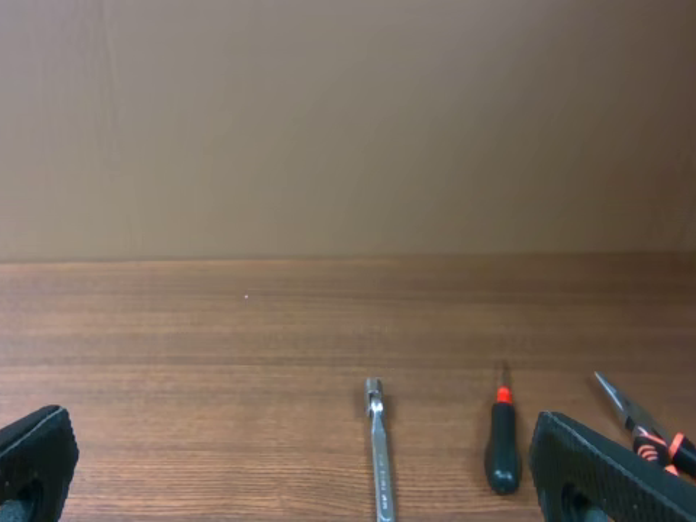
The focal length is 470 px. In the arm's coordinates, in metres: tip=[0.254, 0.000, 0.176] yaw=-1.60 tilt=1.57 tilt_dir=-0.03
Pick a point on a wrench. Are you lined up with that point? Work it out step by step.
Wrench: pixel (382, 450)
Spot straight below the gripper: below the image
Offset right in the image ≈ 0.052 m
Offset up in the image ≈ 0.171 m
Image right, in the arm's axes = (cos(yaw), sin(yaw)) = (cos(-1.60), sin(-1.60)) = (-0.029, -1.000)
Image up, in the arm's axes = (-sin(yaw), cos(yaw)) = (1.000, -0.029)
Move = offset right * image right + offset up * image up = 0.052 * (-0.029, -1.000) + 0.171 * (1.000, -0.029) = (0.169, -0.057) m
Target = tip + move = (0.254, 0.000) + (0.169, -0.057) = (0.423, -0.057) m
Distance to move = sqrt(0.169^2 + (-0.057)^2) = 0.178 m
Lined up (within 0.02 m)? 0.178 >= 0.02, so no
